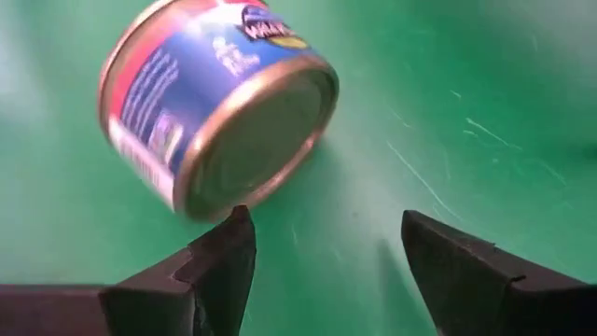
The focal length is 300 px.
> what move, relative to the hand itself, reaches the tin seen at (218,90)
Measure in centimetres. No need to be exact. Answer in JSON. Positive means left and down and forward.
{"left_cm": 4, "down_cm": -5, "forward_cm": 0}
